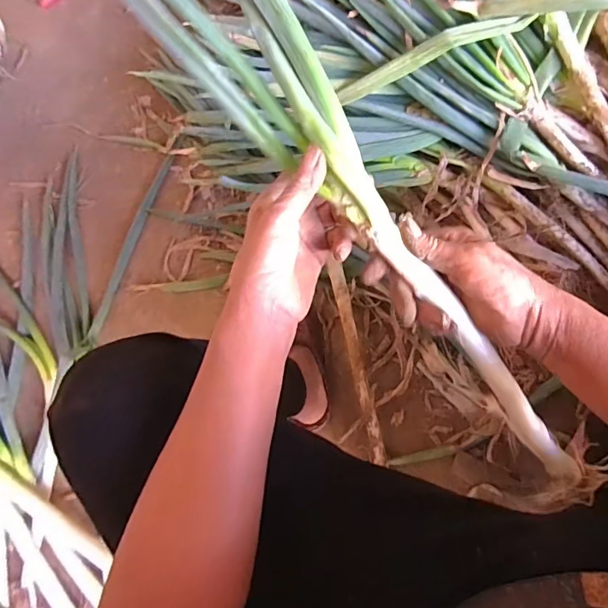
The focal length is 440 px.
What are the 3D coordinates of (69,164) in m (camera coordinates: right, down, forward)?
(-0.476, -0.301, 0.971)

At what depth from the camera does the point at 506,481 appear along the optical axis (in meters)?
0.668

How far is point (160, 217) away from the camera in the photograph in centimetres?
90.4

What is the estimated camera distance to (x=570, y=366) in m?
0.298

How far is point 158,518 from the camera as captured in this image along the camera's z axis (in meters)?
0.305

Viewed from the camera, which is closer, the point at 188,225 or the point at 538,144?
the point at 538,144

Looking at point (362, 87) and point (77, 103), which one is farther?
point (77, 103)

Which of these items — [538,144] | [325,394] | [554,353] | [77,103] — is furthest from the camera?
[77,103]

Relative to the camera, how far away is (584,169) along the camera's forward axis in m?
0.572

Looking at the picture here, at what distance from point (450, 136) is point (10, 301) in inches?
33.15

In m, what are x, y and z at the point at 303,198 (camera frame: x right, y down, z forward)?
(0.001, -0.075, 0.302)

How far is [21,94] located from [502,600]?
4.019 feet

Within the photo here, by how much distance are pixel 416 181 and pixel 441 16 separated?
0.796ft

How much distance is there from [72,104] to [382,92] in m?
0.744

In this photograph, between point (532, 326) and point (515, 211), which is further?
point (515, 211)

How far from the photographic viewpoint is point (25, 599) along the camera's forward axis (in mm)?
824

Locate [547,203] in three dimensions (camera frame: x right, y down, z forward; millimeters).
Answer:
(389, -160, 641)

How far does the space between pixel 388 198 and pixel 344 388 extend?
333mm

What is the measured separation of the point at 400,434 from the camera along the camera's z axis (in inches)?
29.17

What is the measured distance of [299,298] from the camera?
0.326 meters

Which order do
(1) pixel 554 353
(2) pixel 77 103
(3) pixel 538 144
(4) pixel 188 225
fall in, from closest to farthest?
(1) pixel 554 353 < (3) pixel 538 144 < (4) pixel 188 225 < (2) pixel 77 103

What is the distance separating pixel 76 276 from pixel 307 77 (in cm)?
76.3

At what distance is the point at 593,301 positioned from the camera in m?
0.654
